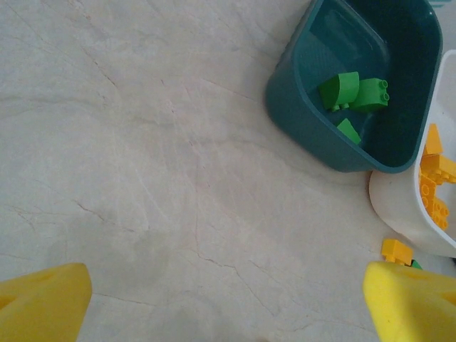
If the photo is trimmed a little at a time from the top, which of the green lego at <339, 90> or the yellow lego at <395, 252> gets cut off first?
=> The green lego.
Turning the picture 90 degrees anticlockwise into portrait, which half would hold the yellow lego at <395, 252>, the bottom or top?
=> Top.
